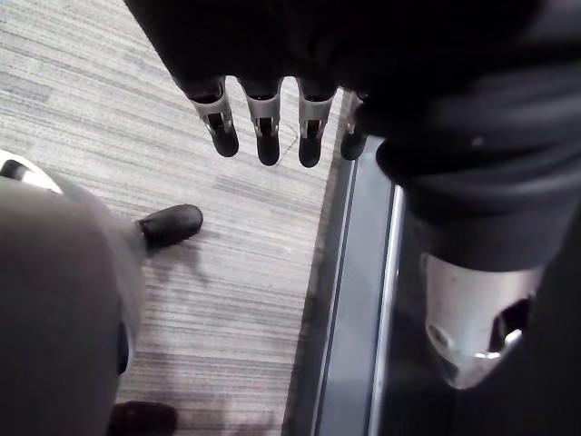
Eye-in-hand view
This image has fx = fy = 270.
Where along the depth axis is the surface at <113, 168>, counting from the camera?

52.6cm

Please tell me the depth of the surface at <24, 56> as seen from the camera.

49.4cm

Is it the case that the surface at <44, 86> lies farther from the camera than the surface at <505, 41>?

yes

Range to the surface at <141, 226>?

48.4cm

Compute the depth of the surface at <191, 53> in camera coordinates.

8.1cm

